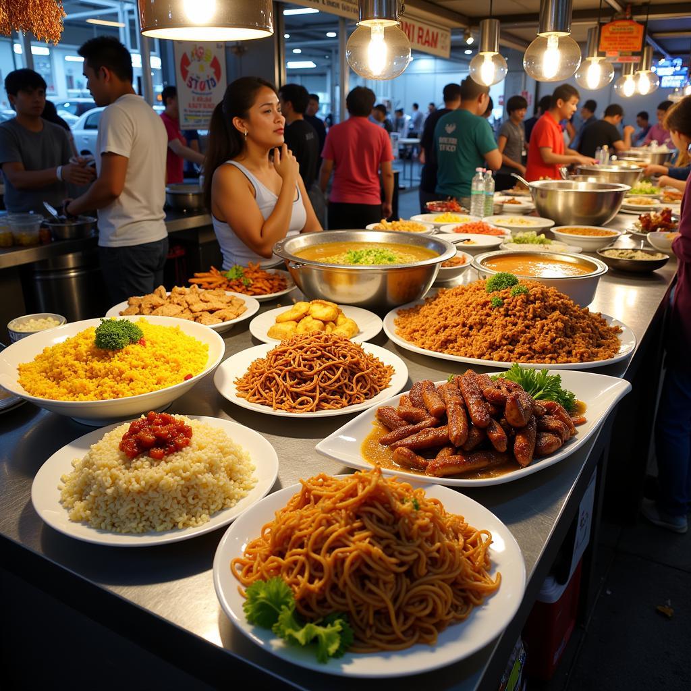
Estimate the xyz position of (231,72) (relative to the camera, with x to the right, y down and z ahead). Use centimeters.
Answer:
(-164, -392, 845)

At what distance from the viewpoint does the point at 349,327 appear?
208cm

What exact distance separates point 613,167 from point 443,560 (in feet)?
19.5

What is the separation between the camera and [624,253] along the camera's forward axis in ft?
10.8

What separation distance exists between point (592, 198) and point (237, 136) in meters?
2.43

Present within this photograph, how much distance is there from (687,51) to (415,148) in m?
8.33

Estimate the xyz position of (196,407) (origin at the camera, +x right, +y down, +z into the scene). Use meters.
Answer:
(-0.43, 0.18, 1.69)

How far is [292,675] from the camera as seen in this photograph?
0.86 metres

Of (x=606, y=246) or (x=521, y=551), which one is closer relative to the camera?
(x=521, y=551)

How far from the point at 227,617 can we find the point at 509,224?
3.51 metres

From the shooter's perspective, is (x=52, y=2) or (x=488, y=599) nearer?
(x=488, y=599)

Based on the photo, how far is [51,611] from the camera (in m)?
1.41

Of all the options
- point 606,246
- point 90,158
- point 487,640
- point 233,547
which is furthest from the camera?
point 90,158

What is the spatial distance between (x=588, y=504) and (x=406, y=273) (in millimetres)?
1039

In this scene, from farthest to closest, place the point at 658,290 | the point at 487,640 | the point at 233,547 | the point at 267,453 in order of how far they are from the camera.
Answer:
the point at 658,290 → the point at 267,453 → the point at 233,547 → the point at 487,640

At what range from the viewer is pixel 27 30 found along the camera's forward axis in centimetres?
212

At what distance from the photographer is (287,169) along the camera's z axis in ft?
10.5

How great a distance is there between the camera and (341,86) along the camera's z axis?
377 inches

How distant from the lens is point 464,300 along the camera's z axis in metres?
2.12

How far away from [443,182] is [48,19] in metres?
4.75

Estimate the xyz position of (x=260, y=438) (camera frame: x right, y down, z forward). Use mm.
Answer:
(-196, 214, 1358)

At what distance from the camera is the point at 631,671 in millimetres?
2234

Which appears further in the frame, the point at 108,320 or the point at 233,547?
the point at 108,320
